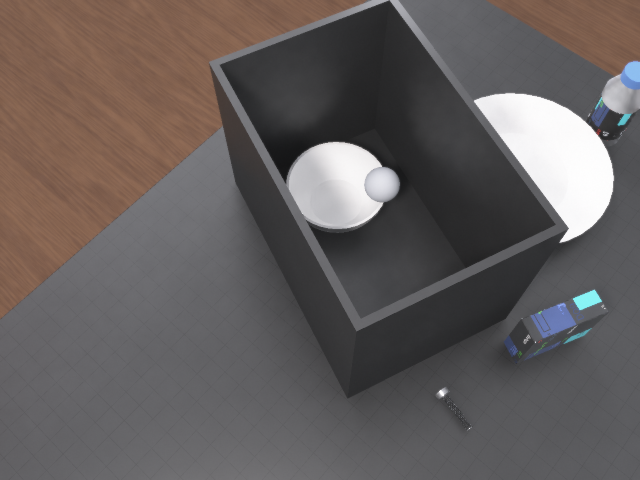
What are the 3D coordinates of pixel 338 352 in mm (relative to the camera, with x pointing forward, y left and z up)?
(649, -18, -107)

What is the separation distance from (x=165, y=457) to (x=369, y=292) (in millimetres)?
280

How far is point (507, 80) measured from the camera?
2.992 ft

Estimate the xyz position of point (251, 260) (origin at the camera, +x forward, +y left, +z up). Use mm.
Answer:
(795, 80, -24)

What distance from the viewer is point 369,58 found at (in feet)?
2.44

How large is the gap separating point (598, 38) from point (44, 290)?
1.81 meters

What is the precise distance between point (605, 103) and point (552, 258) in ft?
0.64

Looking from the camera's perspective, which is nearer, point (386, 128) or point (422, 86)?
point (422, 86)

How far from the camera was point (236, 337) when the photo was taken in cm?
75.3

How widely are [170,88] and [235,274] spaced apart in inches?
50.72

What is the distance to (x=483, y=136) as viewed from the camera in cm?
61.8

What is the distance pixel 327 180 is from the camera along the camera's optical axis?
834 mm

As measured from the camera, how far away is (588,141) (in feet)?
2.77

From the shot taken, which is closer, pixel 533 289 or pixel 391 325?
pixel 391 325

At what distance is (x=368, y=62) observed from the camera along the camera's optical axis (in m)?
0.75

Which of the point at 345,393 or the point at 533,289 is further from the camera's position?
the point at 533,289

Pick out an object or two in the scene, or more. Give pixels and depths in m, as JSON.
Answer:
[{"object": "bolt", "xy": [452, 406], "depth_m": 0.708}, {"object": "bowl", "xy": [333, 186], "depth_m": 0.831}]

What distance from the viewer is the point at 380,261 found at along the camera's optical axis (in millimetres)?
790
